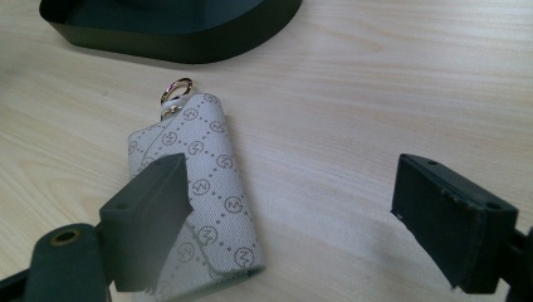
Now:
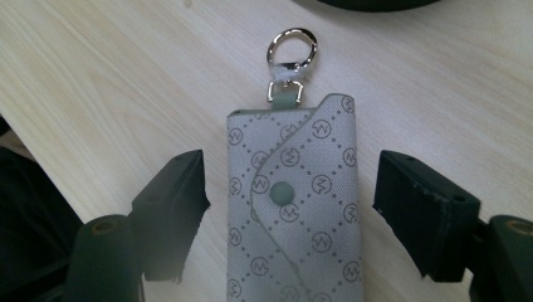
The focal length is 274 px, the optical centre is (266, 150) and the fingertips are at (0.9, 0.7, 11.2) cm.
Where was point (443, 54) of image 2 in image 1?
[277, 64]
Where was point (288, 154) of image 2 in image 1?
[167, 136]
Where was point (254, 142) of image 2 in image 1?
[145, 144]
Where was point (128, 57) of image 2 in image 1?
[56, 140]
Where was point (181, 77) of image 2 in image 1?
[98, 138]
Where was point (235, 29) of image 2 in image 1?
[140, 97]
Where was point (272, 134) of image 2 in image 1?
[158, 133]
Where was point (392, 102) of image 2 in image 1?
[253, 100]
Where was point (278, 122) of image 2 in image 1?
[162, 126]
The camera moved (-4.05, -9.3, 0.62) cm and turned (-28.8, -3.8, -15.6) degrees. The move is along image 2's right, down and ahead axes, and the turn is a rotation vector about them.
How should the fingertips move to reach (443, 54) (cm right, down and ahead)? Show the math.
Same point in image 1: (277, 64)
Lens distortion: small
Without the rotation = (277, 64) rotated by (28.8, 3.8, 15.6) degrees = (358, -123)
Disparity in y = -123 - 54 = -177 px
Pixels from centre = -123 - 150 = -273 px
Depth = (focal length · move down - pixels from centre · move ahead) / disparity = (274 · (-9.3) - (-273) · 0.62) / (-177) = (-2548.2 - (-169.26)) / (-177) = -2378.94 / (-177) = 13.4 cm
Right of the camera = (x - centre x) · depth / focal length = (443 - 266) · 13.4 / 274 = 8.7 cm
Down from the camera = (y - centre y) · depth / focal length = (54 - 150) · 13.4 / 274 = -4.7 cm
From the fingertips = (right, down, depth) - fingertips = (8.7, -4.7, 13.4) - (0.9, 0.7, 11.2) = (7.8, -5.4, 2.2) cm
Would the fingertips close on that exact spot? no
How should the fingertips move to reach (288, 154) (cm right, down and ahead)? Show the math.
Same point in image 1: (167, 136)
Lens distortion: small
Without the rotation = (167, 136) rotated by (28.8, 3.8, 15.6) degrees = (200, -46)
Disparity in y = -46 - 154 = -200 px
Pixels from centre = -46 - 150 = -196 px
Depth = (focal length · move down - pixels from centre · move ahead) / disparity = (274 · (-9.3) - (-196) · 0.62) / (-200) = (-2548.2 - (-121.52)) / (-200) = -2426.68 / (-200) = 12.1 cm
Right of the camera = (x - centre x) · depth / focal length = (288 - 266) · 12.1 / 274 = 1.0 cm
Down from the camera = (y - centre y) · depth / focal length = (154 - 150) · 12.1 / 274 = 0.2 cm
From the fingertips = (right, down, depth) - fingertips = (1.0, 0.2, 12.1) - (0.9, 0.7, 11.2) = (0.1, -0.5, 0.9) cm
Would the fingertips close on that exact spot? maybe
